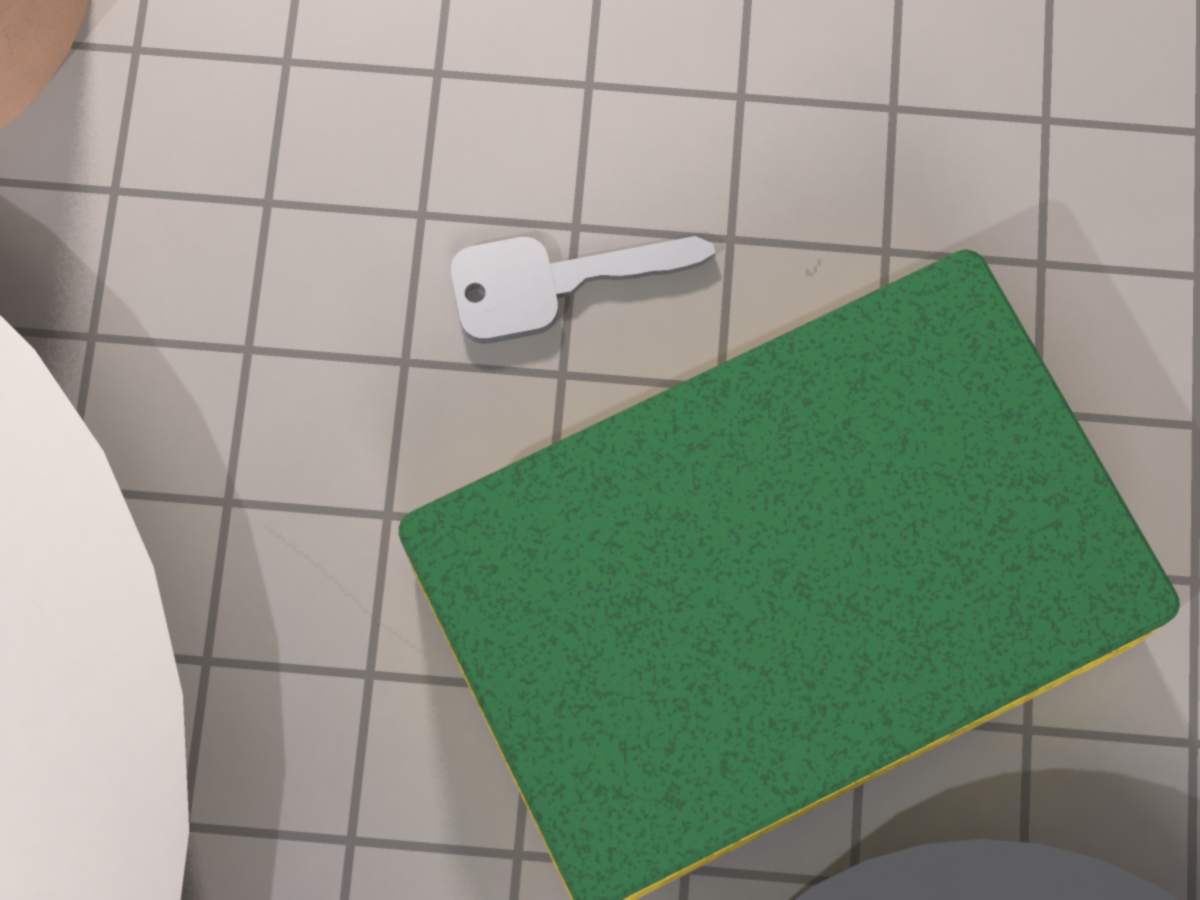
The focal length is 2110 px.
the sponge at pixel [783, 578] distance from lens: 35.5 centimeters
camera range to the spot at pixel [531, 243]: 39.8 centimeters
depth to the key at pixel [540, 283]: 39.6 centimeters
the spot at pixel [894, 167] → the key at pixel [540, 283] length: 7.2 centimeters
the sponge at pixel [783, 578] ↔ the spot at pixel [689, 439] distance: 2.9 centimeters
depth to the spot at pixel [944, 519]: 35.7 centimeters
